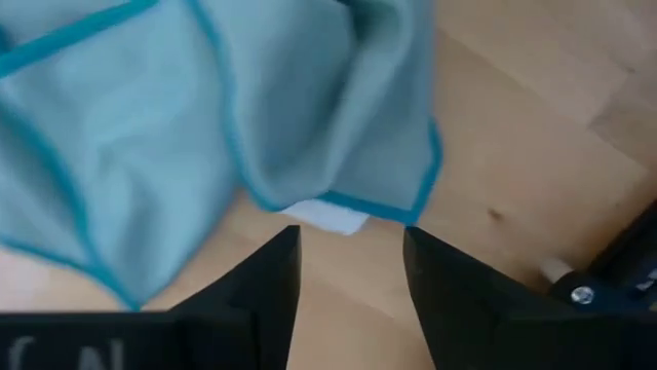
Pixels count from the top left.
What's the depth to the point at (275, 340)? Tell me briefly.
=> The point at (275, 340) sits about 7.1 centimetres away.
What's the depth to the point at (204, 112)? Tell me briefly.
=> The point at (204, 112) sits about 16.3 centimetres away.
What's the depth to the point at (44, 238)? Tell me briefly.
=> The point at (44, 238) sits about 18.0 centimetres away.
